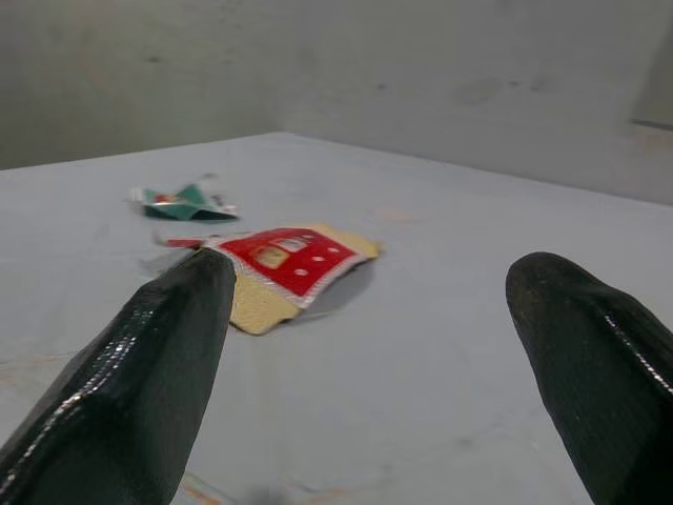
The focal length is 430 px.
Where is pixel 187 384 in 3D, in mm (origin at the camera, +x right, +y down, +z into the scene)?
(-25, 24, 73)

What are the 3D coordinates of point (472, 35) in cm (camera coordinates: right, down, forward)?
(27.0, -41.3, 82.7)

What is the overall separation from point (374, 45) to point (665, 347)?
880mm

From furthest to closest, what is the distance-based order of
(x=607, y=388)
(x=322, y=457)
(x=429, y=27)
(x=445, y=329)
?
(x=429, y=27)
(x=445, y=329)
(x=322, y=457)
(x=607, y=388)

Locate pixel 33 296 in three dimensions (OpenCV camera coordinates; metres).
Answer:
(-0.178, 0.030, 0.249)

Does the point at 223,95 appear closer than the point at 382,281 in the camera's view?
No

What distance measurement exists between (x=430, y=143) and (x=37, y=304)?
2.490 ft

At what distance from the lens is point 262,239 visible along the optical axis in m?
0.31

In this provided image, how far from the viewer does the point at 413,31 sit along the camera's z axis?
0.83 m

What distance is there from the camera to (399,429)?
186 millimetres

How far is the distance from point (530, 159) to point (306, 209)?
1.956ft

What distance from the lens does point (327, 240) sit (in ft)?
1.08

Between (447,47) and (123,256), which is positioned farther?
(447,47)

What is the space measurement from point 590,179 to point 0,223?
930 mm

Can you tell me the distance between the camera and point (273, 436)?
0.17 meters

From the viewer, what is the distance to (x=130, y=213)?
386 millimetres

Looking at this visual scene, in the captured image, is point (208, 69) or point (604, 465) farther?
point (208, 69)

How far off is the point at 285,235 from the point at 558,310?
0.849 feet

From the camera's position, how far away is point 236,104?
3.106 ft

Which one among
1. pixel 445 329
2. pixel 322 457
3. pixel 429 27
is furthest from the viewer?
pixel 429 27

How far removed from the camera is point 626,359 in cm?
6.3

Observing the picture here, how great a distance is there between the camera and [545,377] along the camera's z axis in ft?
0.28

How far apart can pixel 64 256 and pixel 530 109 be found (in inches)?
32.98
